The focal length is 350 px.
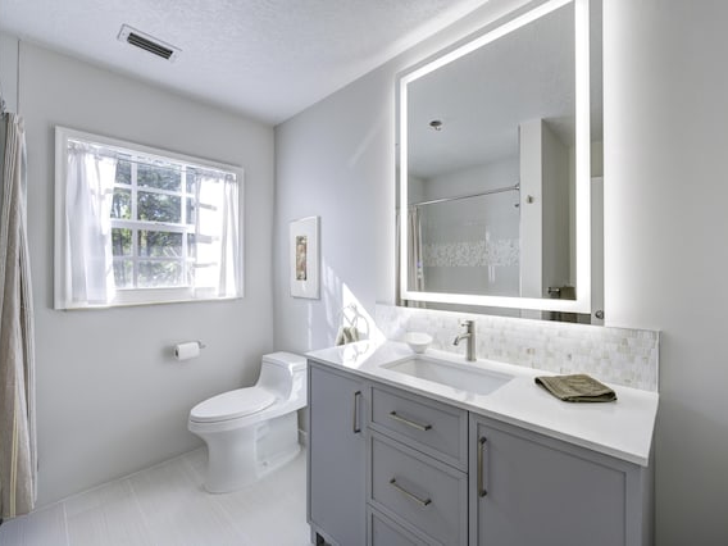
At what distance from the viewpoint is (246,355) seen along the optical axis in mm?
2800

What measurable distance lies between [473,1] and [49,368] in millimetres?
2884

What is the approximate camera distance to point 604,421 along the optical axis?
0.92m

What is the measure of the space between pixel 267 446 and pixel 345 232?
1.52m

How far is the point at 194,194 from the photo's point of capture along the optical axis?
257 cm

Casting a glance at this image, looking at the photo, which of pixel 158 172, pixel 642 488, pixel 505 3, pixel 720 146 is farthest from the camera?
pixel 158 172

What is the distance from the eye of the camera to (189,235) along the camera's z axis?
2.56 m

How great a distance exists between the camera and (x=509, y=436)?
98 cm

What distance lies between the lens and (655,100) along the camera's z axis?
115 cm

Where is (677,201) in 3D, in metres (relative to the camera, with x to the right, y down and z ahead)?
(1.04, -0.24, 1.12)

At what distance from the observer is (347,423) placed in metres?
1.48

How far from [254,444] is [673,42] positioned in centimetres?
274

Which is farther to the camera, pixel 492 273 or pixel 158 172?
pixel 158 172

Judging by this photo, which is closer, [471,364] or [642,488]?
[642,488]

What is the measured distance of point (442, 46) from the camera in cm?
176

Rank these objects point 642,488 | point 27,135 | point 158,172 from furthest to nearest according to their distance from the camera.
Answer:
1. point 158,172
2. point 27,135
3. point 642,488

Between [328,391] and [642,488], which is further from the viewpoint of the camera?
[328,391]

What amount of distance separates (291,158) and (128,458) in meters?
2.34

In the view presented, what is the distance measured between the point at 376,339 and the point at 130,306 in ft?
5.19

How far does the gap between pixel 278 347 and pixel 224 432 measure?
0.93m

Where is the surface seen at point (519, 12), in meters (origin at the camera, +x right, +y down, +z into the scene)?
(0.67, -1.11, 1.46)

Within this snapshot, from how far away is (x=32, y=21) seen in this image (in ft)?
5.79

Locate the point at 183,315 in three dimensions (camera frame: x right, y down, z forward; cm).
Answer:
(-127, 30, 250)
